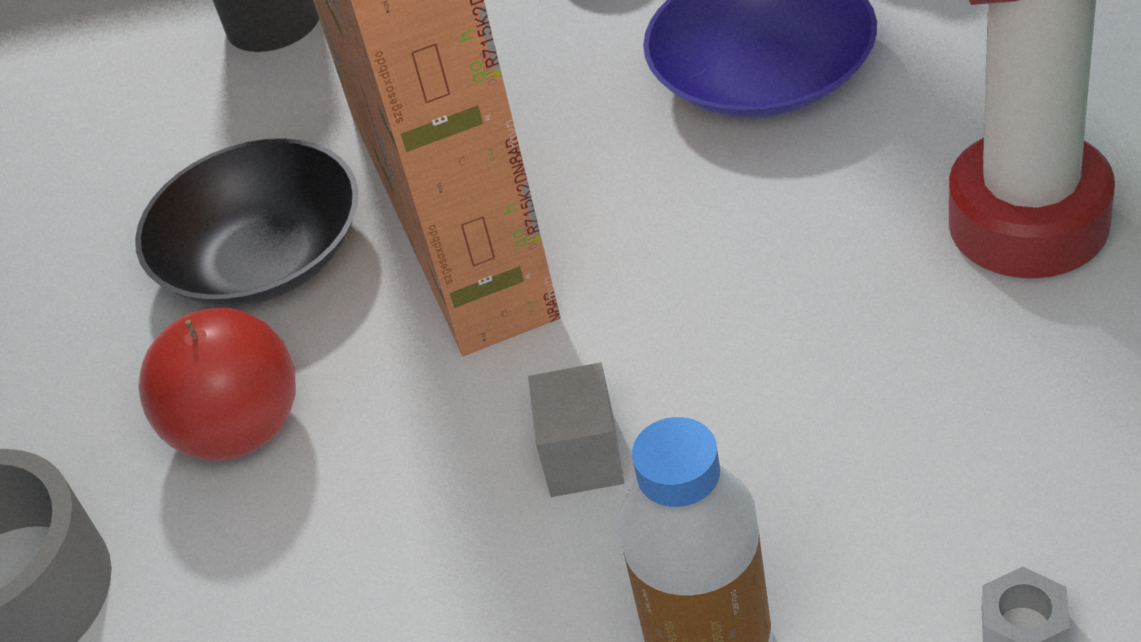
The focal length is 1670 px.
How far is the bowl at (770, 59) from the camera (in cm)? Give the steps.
Actual size: about 11.7 cm
Edges: (645, 59), (865, 59)
Apparent size = 865 - 645 = 220 px
Distance from the camera = focal length * actual size / apparent size = 1670 * 11.7 / 220 = 88.8 cm
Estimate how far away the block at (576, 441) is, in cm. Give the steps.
Actual size: about 5.5 cm
Edges: (563, 369), (586, 491)
Apparent size = sqrt((586 - 563)^2 + (491 - 369)^2) = 124 px
Distance from the camera = focal length * actual size / apparent size = 1670 * 5.5 / 124 = 74.1 cm
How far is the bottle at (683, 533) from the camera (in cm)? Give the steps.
Actual size: about 5.0 cm
Edges: (621, 542), (757, 524)
Apparent size = sqrt((757 - 621)^2 + (542 - 524)^2) = 137 px
Distance from the camera = focal length * actual size / apparent size = 1670 * 5.0 / 137 = 60.9 cm
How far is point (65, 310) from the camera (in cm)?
87.8
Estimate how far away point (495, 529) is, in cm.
73.7
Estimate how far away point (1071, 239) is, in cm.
76.4
